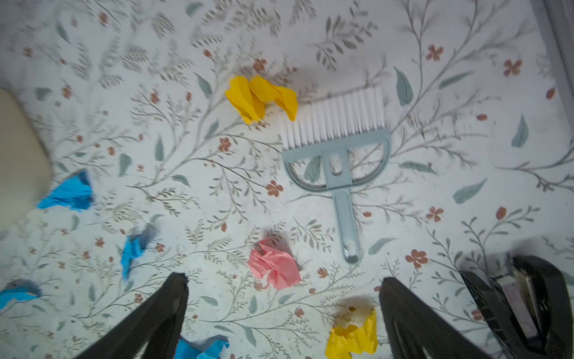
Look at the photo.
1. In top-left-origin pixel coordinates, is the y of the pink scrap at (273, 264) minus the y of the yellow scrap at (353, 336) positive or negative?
Negative.
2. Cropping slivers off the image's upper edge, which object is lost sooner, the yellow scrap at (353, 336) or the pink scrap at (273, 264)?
The pink scrap.
